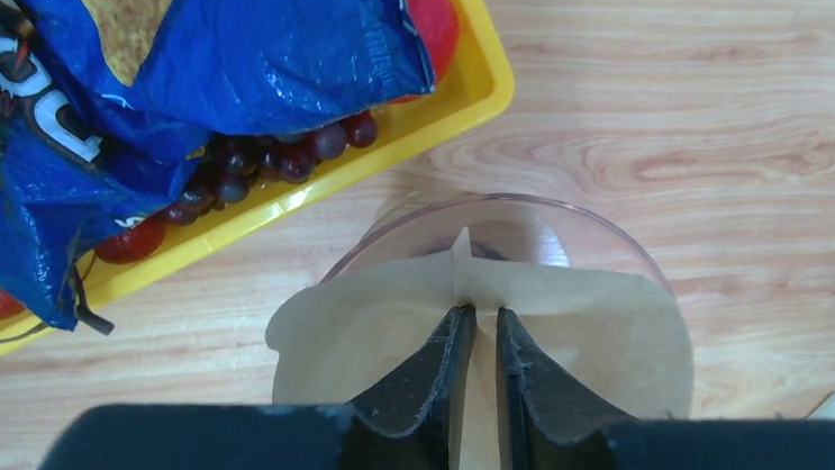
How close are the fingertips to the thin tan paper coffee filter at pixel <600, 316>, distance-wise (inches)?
1.4
